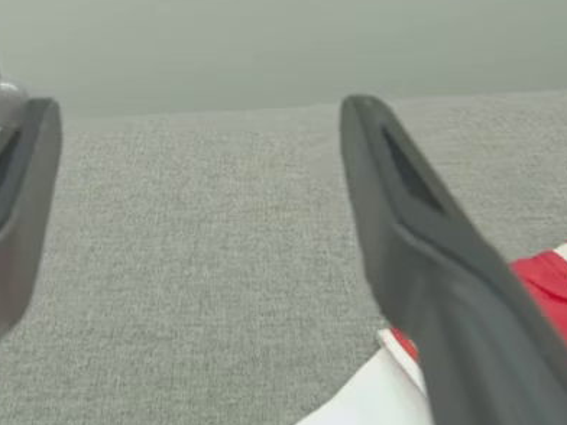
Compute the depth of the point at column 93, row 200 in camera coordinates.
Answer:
Its depth is about 34.3 cm.
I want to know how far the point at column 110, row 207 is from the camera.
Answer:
Somewhere near 33.8 cm.
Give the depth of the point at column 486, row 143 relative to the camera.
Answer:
The camera is 36.4 cm from the point at column 486, row 143.
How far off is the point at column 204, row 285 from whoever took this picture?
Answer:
Depth: 29.5 cm.
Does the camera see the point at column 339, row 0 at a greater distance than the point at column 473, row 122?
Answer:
Yes
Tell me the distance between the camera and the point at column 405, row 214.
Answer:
Depth: 8.6 cm.
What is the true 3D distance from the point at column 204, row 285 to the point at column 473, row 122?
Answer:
The distance is about 17.5 cm.
